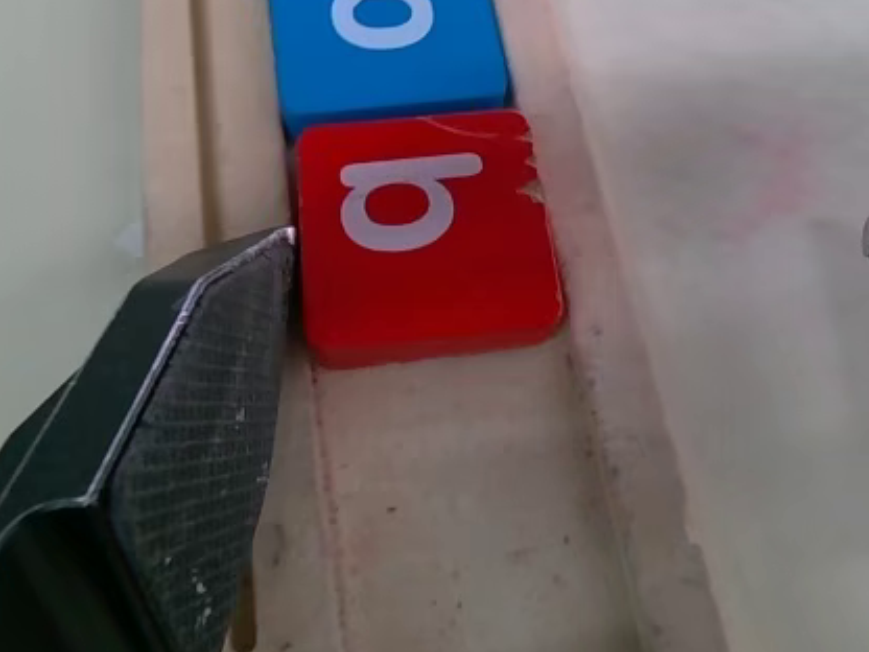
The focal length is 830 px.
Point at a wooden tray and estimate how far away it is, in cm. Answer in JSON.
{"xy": [473, 552], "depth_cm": 9.1}
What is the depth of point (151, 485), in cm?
6.1
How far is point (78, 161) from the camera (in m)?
0.111
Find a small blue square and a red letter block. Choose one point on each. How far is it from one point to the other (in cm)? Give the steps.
Small blue square: at (385, 30), depth ≈ 11.6 cm
Red letter block: at (427, 253), depth ≈ 10.0 cm
Offset across the image ≈ 3.2 cm
Depth offset = 11.6 − 10.0 = 1.6 cm
Total distance = √(offset across the image² + depth offset²) = √(3.2² + 1.6²) = 3.6 cm
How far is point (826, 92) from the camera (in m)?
0.127
